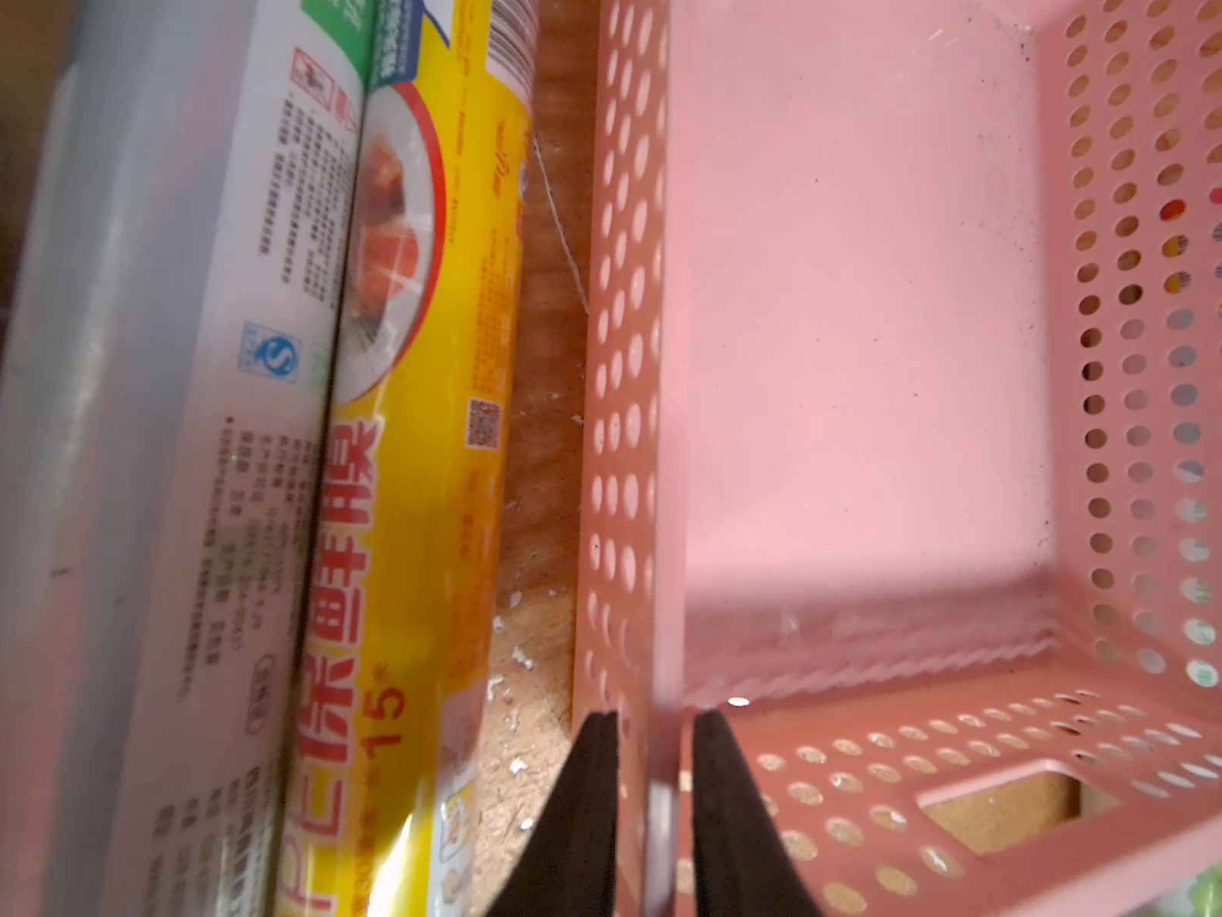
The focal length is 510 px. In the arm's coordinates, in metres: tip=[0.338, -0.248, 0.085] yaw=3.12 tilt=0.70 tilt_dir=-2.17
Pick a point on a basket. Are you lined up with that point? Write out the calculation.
Basket: at (625, 357)
Where the gripper would land if it went straight down: (645, 735)
Gap right in the picture ≈ 0.003 m
Gap up in the picture ≈ 0.071 m
Picture right, in the arm's axes = (cos(yaw), sin(yaw)) = (cos(3.12), sin(3.12)) = (-1.000, 0.022)
Picture up, in the arm's axes = (-sin(yaw), cos(yaw)) = (-0.022, -1.000)
Move = gap right * picture right + gap up * picture up = 0.003 * (-1.000, 0.022) + 0.071 * (-0.022, -1.000) = (-0.005, -0.071) m
Goal = tip + move = (0.338, -0.248) + (-0.005, -0.071) = (0.333, -0.319) m
Distance to move = sqrt((-0.005)^2 + (-0.071)^2) = 0.071 m
Lined up (within 0.02 m)? 0.071 >= 0.02, so no
